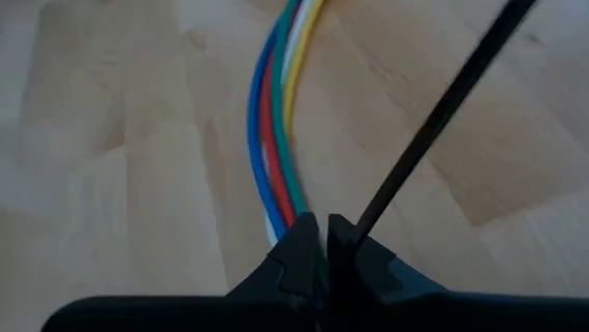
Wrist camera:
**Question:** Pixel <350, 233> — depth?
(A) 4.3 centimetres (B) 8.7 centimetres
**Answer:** B

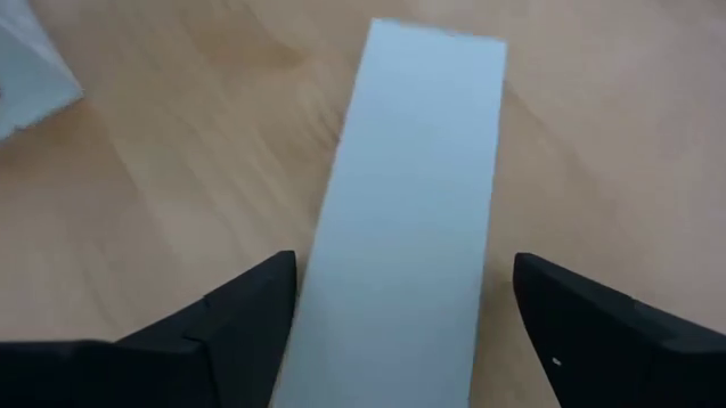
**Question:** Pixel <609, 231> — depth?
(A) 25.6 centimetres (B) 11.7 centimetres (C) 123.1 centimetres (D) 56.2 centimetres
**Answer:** B

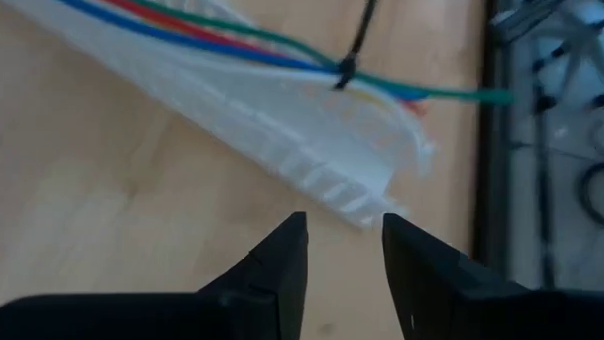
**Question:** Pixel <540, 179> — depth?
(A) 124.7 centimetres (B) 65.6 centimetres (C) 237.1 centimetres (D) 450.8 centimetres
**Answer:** A

